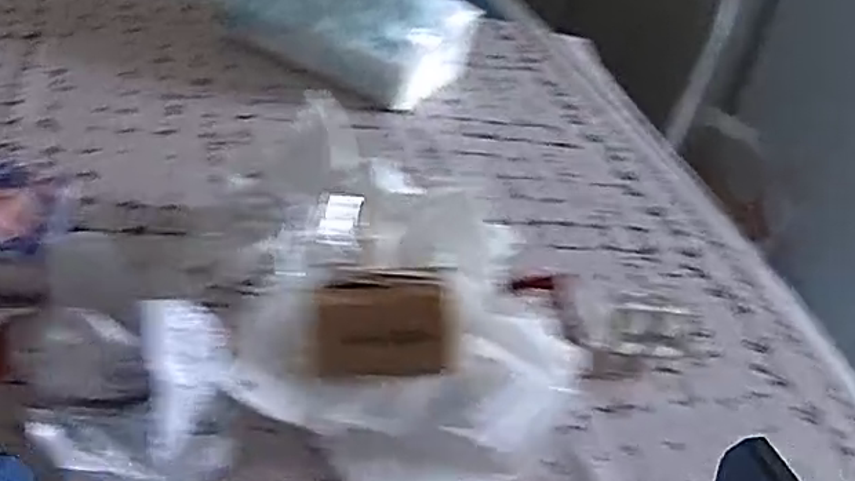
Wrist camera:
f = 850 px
Looking at this photo directly, which side of the picture is the crumpled foil on, right or left? Answer: Left.
Suppose the crumpled foil and a cup placed at the exact middle of the image trade positions. Which way does the crumpled foil travel, left or right? Answer: Right.
